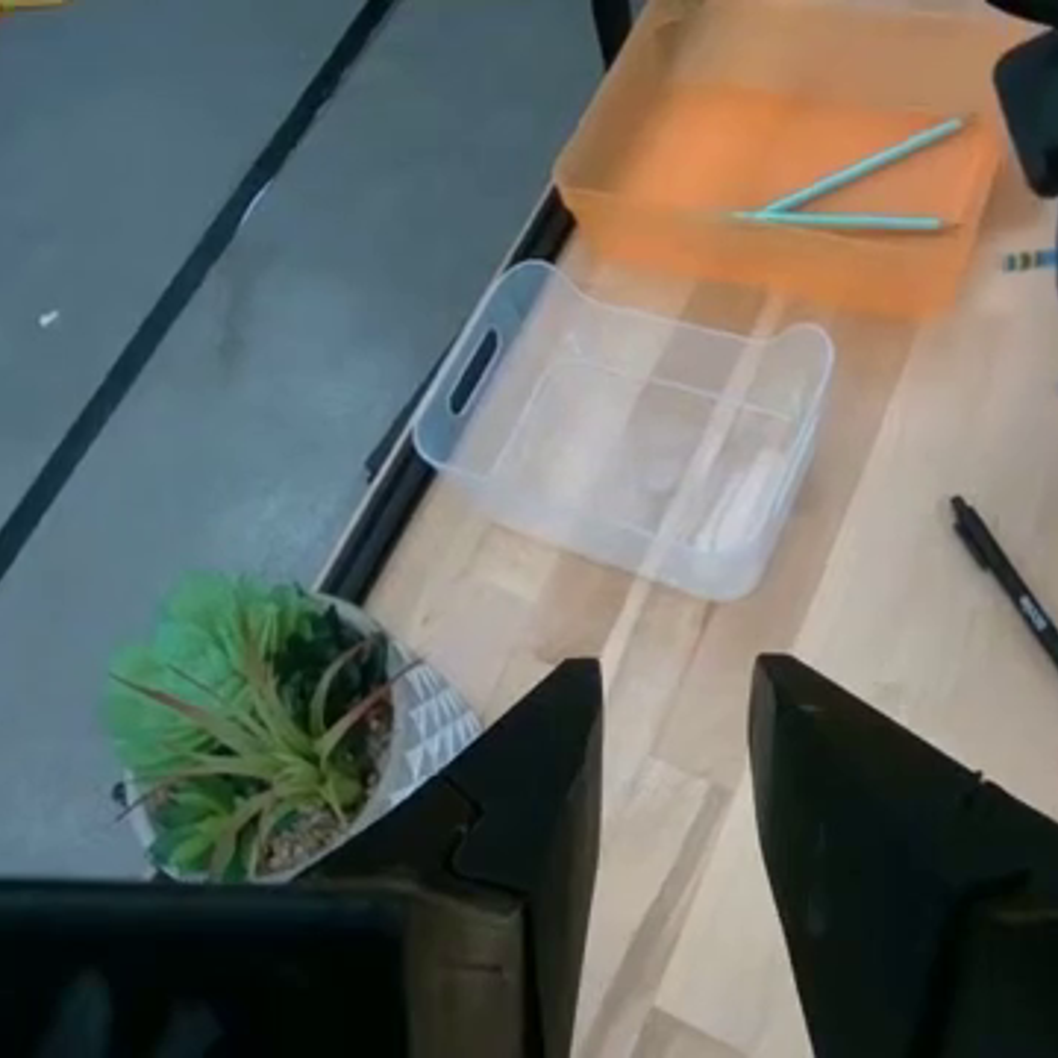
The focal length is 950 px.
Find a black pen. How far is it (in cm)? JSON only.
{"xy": [968, 524], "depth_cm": 49.8}
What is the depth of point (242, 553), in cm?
162.1
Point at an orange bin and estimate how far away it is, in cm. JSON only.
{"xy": [765, 89], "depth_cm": 67.4}
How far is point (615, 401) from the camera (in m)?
0.58
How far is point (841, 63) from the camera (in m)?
0.64
